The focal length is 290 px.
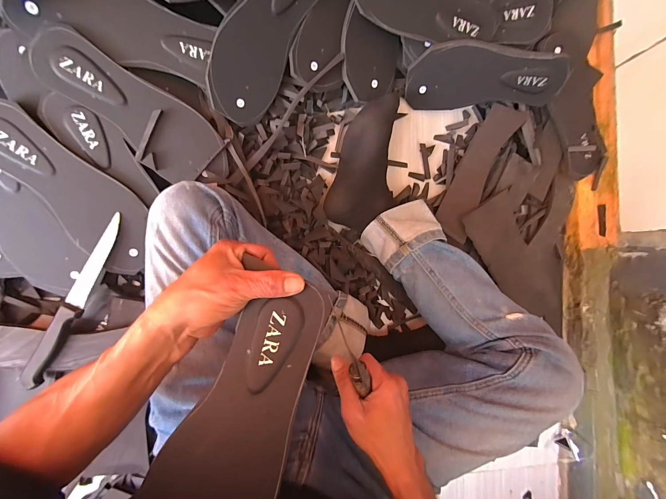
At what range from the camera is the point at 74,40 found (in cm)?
35.3

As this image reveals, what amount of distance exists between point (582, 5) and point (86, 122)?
80.2cm

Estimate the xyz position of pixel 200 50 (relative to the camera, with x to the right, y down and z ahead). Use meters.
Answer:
(-0.182, -0.273, 0.400)

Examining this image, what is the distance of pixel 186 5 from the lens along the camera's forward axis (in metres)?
0.366

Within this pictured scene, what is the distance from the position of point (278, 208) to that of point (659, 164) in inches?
24.94

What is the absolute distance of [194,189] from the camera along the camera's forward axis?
0.363 m

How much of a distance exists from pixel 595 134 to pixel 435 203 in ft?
1.050

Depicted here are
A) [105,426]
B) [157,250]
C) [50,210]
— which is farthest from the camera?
[50,210]

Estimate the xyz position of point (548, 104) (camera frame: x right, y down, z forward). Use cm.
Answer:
(38.1, -25.7, 51.5)

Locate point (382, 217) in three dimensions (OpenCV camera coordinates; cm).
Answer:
(7.8, -5.0, 45.8)

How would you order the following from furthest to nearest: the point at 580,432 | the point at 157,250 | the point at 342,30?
the point at 580,432 → the point at 342,30 → the point at 157,250

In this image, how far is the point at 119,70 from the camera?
0.375 meters

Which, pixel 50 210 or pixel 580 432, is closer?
pixel 50 210

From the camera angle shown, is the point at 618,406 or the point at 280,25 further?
the point at 618,406

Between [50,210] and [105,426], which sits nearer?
[105,426]

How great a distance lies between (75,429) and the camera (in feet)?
0.772

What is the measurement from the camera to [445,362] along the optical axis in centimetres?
42.3

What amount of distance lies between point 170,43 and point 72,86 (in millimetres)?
132

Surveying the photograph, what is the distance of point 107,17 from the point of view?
0.361 m

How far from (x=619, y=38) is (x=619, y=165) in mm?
222

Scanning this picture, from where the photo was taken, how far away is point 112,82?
1.230 ft

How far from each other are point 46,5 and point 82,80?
0.081m

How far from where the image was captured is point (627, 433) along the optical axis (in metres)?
0.523
